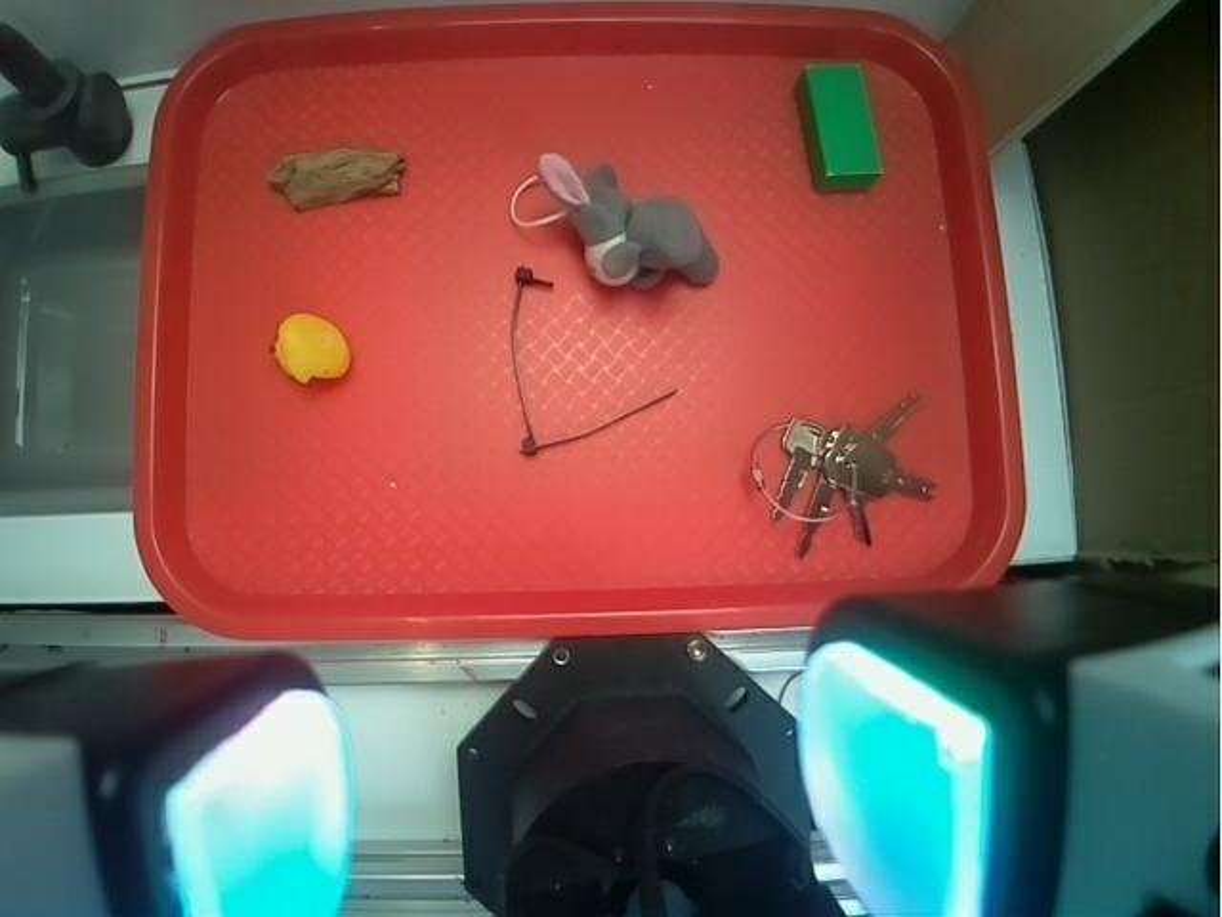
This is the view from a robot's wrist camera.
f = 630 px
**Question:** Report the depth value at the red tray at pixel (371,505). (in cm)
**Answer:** ~29.7 cm

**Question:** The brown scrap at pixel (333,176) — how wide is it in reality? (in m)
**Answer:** ~0.026 m

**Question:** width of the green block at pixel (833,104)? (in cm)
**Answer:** ~3.4 cm

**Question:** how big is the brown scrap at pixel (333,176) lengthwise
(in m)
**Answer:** ~0.065 m

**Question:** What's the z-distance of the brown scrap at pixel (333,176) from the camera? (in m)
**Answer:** ~0.301 m

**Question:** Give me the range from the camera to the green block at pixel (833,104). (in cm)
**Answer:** ~30.5 cm

